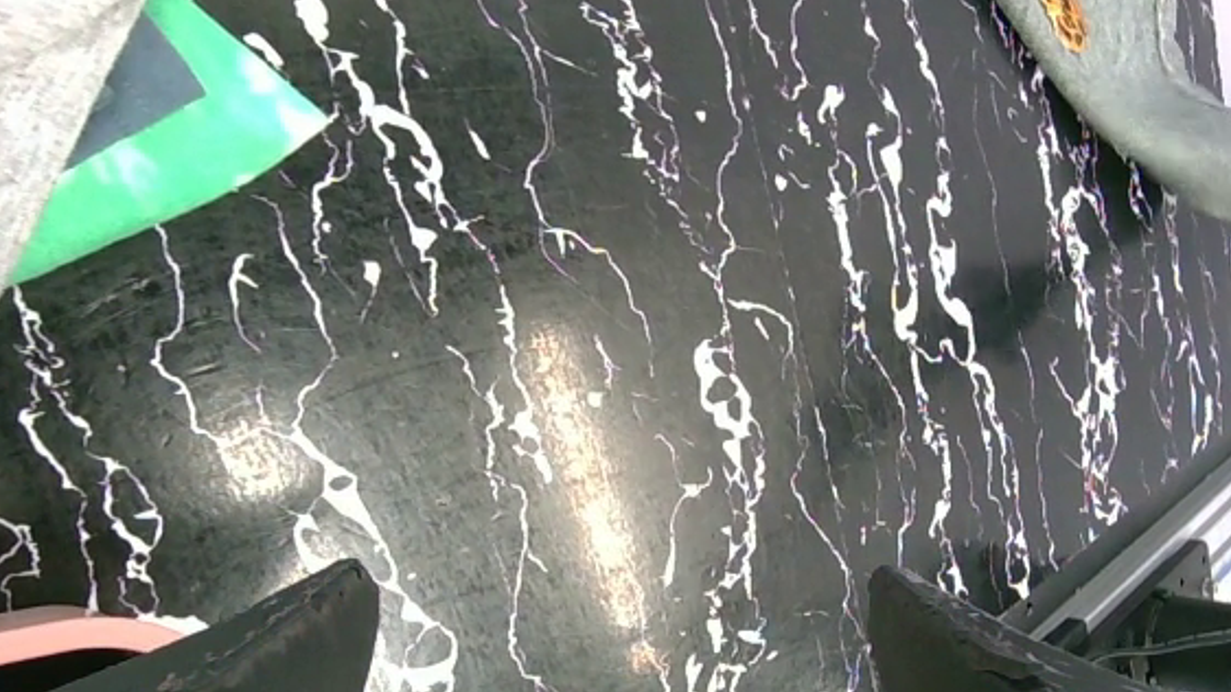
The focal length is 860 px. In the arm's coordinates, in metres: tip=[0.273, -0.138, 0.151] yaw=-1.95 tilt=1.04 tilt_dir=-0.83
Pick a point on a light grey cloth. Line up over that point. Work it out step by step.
Light grey cloth: pixel (33, 14)
Where the gripper would land: (357, 538)
Gap right in the image ≈ -0.086 m
Gap up in the image ≈ 0.109 m
Image right, in the arm's axes = (cos(yaw), sin(yaw)) = (cos(-1.95), sin(-1.95)) = (-0.370, -0.929)
Image up, in the arm's axes = (-sin(yaw), cos(yaw)) = (0.929, -0.370)
Move = gap right · image right + gap up · image up = -0.086 · (-0.370, -0.929) + 0.109 · (0.929, -0.370) = (0.133, 0.040) m
Target = tip + move = (0.273, -0.138) + (0.133, 0.040) = (0.406, -0.098) m
Length of the move = √(0.133² + 0.040²) = 0.139 m
Lined up already (within 0.02 m)? 0.139 ≥ 0.02, so no
